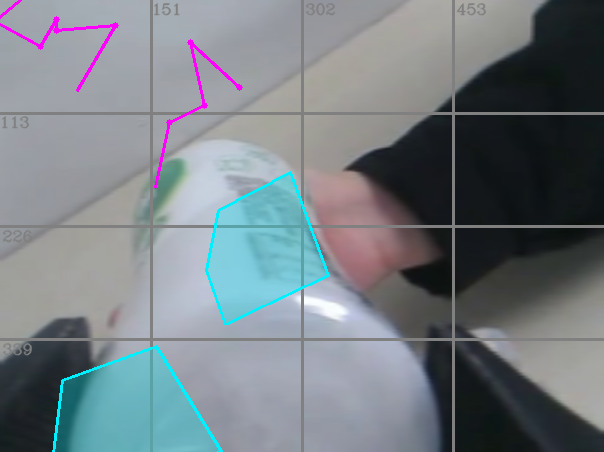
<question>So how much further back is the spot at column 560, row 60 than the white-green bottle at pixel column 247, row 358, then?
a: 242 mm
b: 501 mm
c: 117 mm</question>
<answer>a: 242 mm</answer>
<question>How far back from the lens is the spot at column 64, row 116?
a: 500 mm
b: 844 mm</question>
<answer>a: 500 mm</answer>
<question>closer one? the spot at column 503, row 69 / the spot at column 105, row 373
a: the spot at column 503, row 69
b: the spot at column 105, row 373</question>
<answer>b: the spot at column 105, row 373</answer>
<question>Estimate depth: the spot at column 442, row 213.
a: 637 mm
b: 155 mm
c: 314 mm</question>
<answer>c: 314 mm</answer>
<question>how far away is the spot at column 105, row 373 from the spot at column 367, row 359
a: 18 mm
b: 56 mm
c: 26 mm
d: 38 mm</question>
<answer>d: 38 mm</answer>
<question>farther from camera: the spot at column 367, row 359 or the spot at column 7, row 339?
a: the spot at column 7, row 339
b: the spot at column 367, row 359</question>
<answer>a: the spot at column 7, row 339</answer>
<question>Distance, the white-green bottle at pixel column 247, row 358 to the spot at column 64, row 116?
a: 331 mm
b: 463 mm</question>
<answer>b: 463 mm</answer>
